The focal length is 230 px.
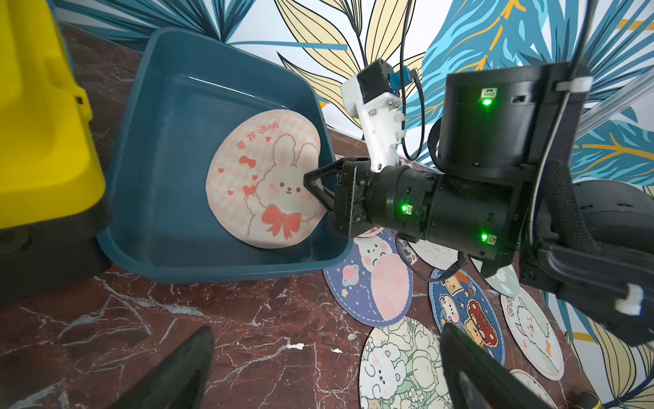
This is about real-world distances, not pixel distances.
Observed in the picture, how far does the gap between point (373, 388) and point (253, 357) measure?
15.1 centimetres

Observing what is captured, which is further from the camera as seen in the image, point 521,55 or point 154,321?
point 521,55

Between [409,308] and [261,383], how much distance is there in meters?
0.243

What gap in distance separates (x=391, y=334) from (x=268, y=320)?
178 mm

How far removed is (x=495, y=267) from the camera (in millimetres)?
162

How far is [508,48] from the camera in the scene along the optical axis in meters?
0.470

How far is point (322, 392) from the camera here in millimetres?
250

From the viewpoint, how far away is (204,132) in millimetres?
348

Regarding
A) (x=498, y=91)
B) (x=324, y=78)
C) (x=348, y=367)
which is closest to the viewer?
(x=498, y=91)

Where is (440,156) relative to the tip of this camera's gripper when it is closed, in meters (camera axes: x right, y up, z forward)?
(0.084, 0.082, 0.073)

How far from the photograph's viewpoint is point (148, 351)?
0.204 m

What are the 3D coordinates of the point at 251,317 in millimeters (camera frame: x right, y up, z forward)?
(-83, -119, 255)

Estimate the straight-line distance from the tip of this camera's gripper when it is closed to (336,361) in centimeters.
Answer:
22.0

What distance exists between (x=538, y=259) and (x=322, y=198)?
0.617ft

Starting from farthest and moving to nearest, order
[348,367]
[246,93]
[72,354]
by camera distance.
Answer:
1. [246,93]
2. [348,367]
3. [72,354]

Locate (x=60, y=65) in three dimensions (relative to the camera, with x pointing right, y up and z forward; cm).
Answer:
(-16.1, 7.8, 13.9)

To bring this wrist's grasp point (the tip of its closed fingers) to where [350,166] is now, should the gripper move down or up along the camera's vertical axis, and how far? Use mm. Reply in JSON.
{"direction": "up", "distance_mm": 81}

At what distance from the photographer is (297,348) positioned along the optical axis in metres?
0.261

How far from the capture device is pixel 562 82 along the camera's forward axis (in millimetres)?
120

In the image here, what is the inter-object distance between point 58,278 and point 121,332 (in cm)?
6.4

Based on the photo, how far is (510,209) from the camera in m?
0.150

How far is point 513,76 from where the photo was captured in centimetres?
12.4

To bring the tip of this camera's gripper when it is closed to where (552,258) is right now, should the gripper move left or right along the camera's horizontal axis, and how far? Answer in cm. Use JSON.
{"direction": "right", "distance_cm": 12.9}

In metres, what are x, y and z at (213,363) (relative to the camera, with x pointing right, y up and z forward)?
(-0.108, -0.145, 0.220)

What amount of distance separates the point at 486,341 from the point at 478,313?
0.144 feet

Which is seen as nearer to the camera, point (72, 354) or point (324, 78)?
point (72, 354)

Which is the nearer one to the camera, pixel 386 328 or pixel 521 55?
pixel 386 328
